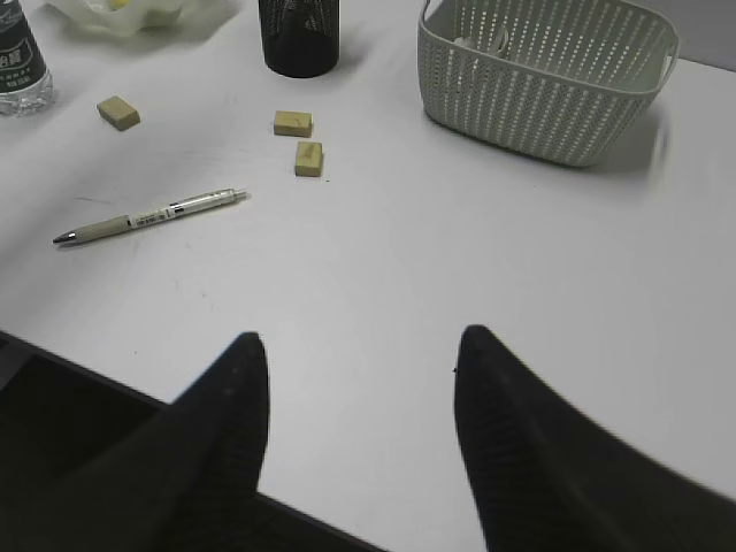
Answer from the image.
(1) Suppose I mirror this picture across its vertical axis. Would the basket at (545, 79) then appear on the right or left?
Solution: left
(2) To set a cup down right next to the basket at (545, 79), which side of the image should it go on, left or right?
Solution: right
